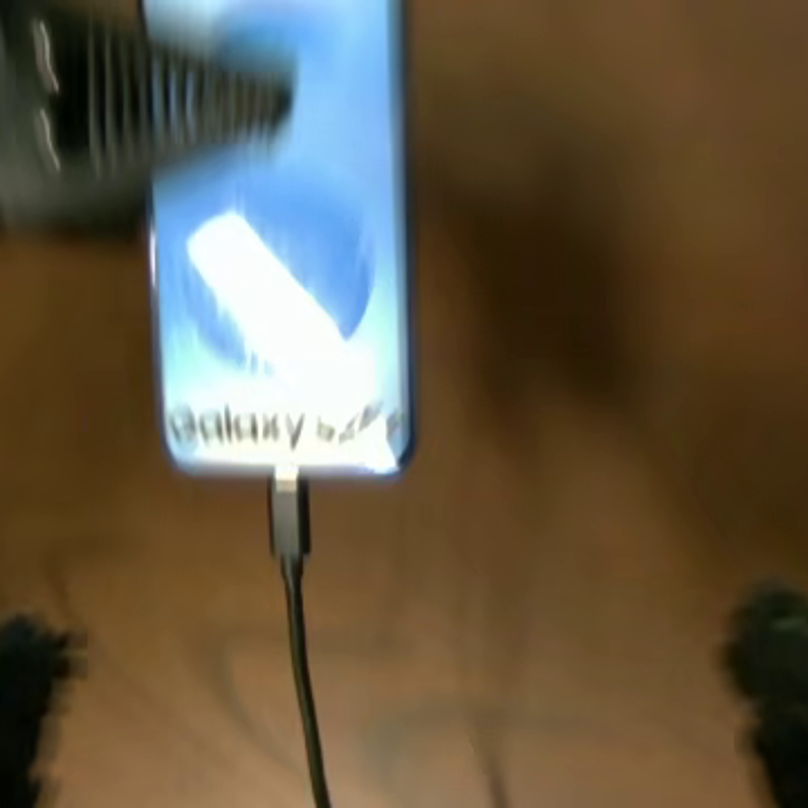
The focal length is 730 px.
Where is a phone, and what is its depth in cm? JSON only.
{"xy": [277, 216], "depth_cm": 19.4}
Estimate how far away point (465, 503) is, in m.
0.356
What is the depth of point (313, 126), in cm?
19.1
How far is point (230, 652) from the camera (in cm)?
35.8
